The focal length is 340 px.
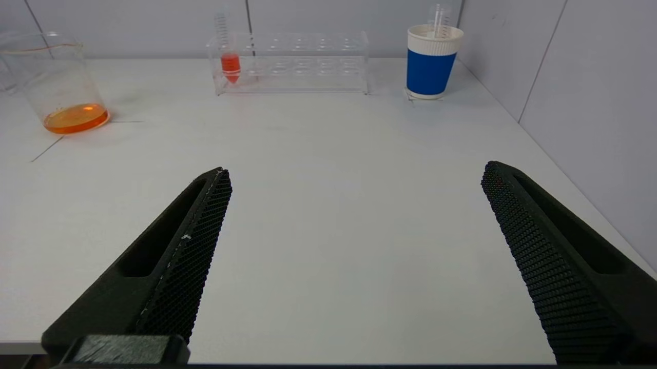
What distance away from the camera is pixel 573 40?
1.123 feet

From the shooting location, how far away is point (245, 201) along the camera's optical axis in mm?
325

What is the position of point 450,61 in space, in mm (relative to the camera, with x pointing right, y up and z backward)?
(167, 179, -465)

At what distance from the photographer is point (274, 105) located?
0.487 metres

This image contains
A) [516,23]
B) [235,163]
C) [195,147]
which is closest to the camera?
[235,163]

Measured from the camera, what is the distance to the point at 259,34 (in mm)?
643

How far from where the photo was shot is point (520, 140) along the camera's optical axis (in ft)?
1.360

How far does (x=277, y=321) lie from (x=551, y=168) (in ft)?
1.095

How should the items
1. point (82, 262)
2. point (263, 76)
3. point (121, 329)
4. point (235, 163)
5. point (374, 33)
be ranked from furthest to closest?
point (374, 33), point (263, 76), point (235, 163), point (82, 262), point (121, 329)

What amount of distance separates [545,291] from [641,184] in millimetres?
272

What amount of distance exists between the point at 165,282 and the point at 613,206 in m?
0.368

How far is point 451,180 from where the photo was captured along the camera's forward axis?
35.1 cm

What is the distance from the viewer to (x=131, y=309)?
6.8cm

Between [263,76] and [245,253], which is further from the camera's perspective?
[263,76]

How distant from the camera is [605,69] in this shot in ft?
0.996

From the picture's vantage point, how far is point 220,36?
20.49 inches

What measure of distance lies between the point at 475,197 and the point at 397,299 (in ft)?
0.489

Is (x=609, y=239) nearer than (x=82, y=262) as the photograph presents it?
No

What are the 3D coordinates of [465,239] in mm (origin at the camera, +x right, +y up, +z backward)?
(116, -43, -286)

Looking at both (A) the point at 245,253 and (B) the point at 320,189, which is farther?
(B) the point at 320,189

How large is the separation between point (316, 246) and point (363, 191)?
85mm

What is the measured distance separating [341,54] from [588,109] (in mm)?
452

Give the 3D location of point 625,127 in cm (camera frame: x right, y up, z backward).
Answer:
(25.3, 5.3, -28.4)
